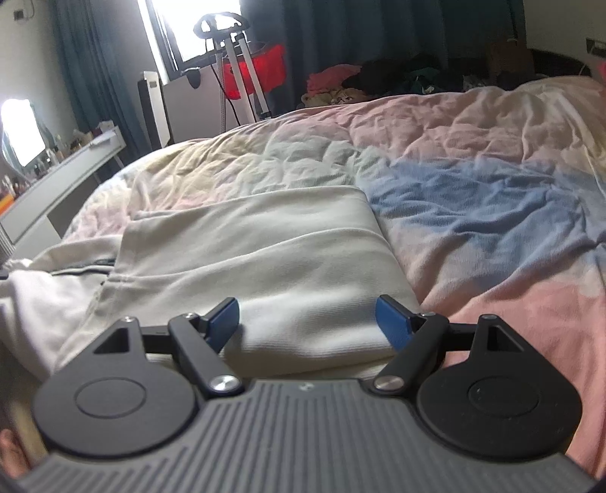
Input: Order pixel column 294, row 324 and pixel column 455, row 181 by distance to the camera: which is closest? Answer in JSON.
Output: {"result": "pixel column 294, row 324"}
Input: camera distance: pixel column 432, row 107 less than pixel column 112, row 167? Answer in JSON.
Output: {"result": true}
Input: From the viewpoint of this shot, is pixel column 494, row 129 under 30 cm away? Answer in JSON.
Output: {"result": false}
Input: What's the distance from my viewpoint to pixel column 406, row 194, in centimetres? Answer in JSON.
Output: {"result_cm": 30.5}
Input: If you measured straight from pixel column 406, row 194 to pixel column 331, row 168 with a ruler, what would you get, in centimetres? Answer in JSON.
Output: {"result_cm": 12.0}
Input: What's the 3D distance pixel column 112, row 167 to pixel column 494, row 129, in centimetres? Answer in JSON.
Output: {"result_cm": 205.4}
Input: How far from the camera would you say pixel column 331, row 168 is, in centimetres? Answer in JSON.
Output: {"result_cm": 38.3}
